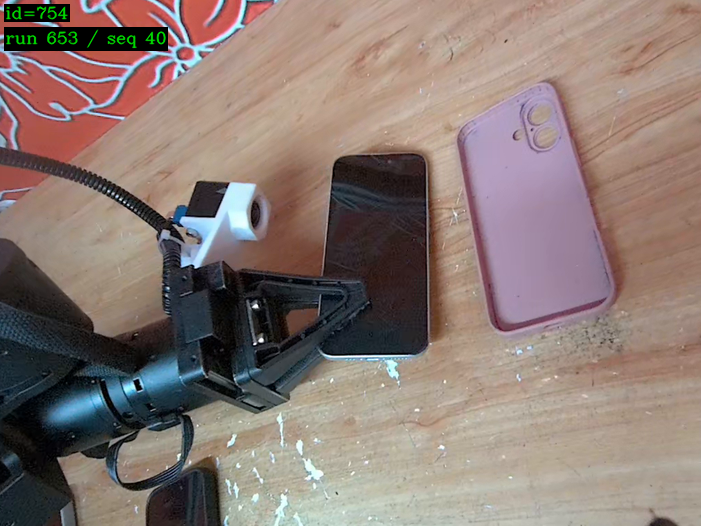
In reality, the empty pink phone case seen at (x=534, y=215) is 74 millimeters wide.
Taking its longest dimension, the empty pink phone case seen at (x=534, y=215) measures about 149 millimeters.
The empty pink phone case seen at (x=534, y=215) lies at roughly 289 millimeters from the camera.
